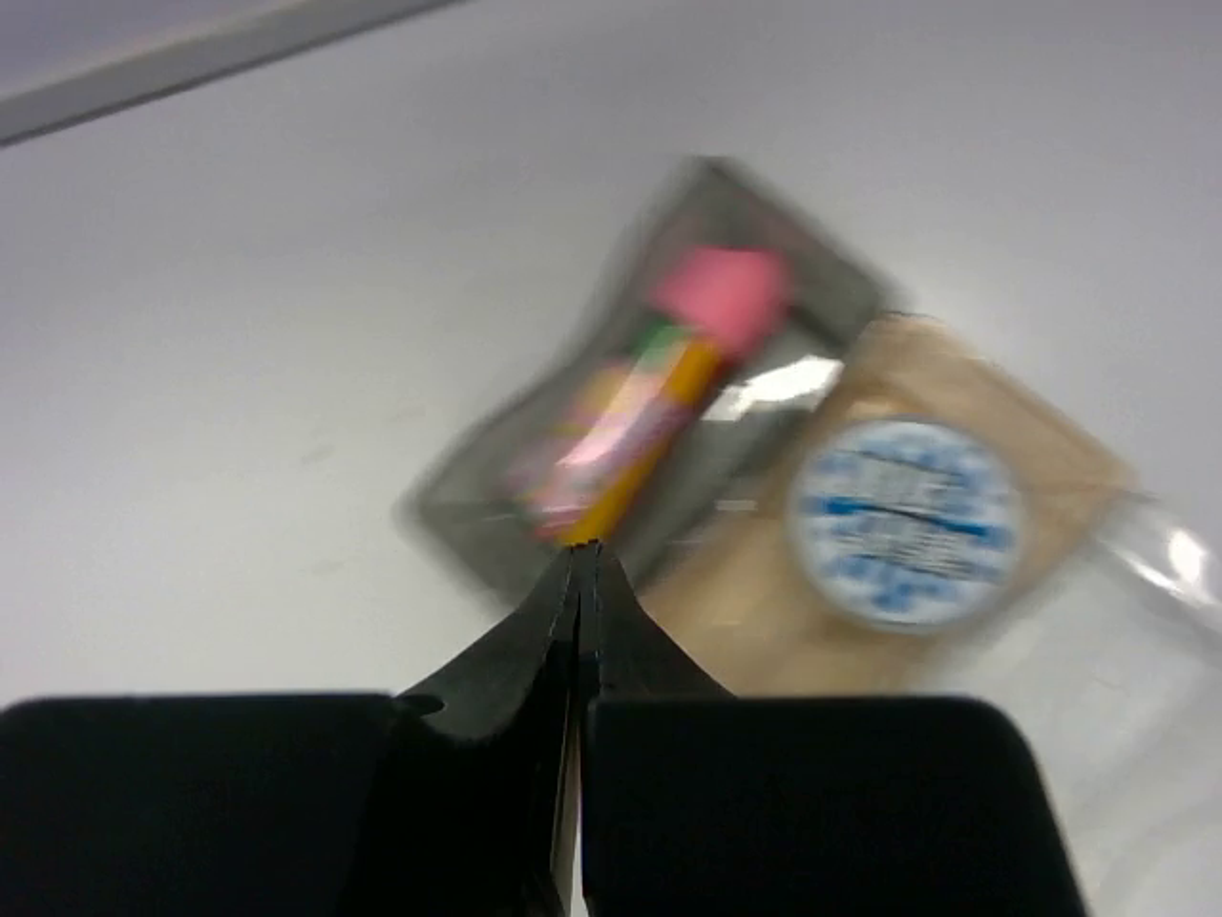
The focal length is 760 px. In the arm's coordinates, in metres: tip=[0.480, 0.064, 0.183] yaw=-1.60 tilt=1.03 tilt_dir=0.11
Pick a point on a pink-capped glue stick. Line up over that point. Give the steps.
Pink-capped glue stick: at (640, 392)
Spot straight below the gripper: (675, 565)
Offset right in the image ≈ -0.009 m
Offset up in the image ≈ 0.059 m
Image right, in the arm's axes = (cos(yaw), sin(yaw)) = (cos(-1.60), sin(-1.60)) = (-0.029, -1.000)
Image up, in the arm's axes = (-sin(yaw), cos(yaw)) = (1.000, -0.029)
Move = offset right × image right + offset up × image up = -0.009 × (-0.029, -1.000) + 0.059 × (1.000, -0.029) = (0.059, 0.007) m
New position = tip + move = (0.480, 0.064) + (0.059, 0.007) = (0.539, 0.071) m
Distance to move = √(0.059² + 0.007²) = 0.059 m
Lined up already (within 0.02 m)? 0.059 ≥ 0.02, so no
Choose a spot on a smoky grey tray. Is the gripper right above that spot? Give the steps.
Smoky grey tray: at (478, 501)
Spot straight below the gripper: (675, 565)
Offset right in the image ≈ -0.084 m
Offset up in the image ≈ 0.027 m
Image right, in the arm's axes = (cos(yaw), sin(yaw)) = (cos(-1.60), sin(-1.60)) = (-0.029, -1.000)
Image up, in the arm's axes = (-sin(yaw), cos(yaw)) = (1.000, -0.029)
Move = offset right × image right + offset up × image up = -0.084 × (-0.029, -1.000) + 0.027 × (1.000, -0.029) = (0.029, 0.083) m
New position = tip + move = (0.480, 0.064) + (0.029, 0.083) = (0.509, 0.147) m
Distance to move = √(0.029² + 0.083²) = 0.088 m
Lined up (within 0.02 m)? 0.088 ≥ 0.02, so no
